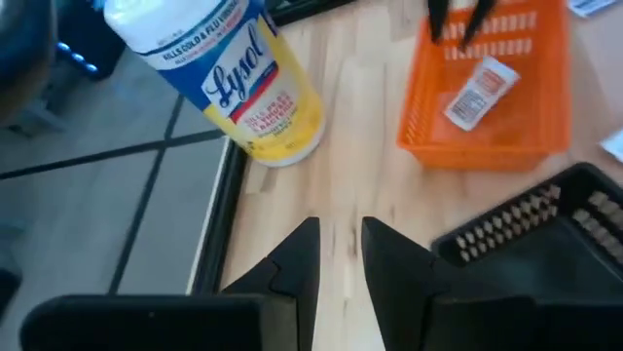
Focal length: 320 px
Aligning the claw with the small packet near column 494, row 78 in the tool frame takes 6.0 inches right and 1.7 inches up.
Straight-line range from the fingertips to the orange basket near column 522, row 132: 9.7 inches.
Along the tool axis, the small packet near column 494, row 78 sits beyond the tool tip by 7.9 inches.
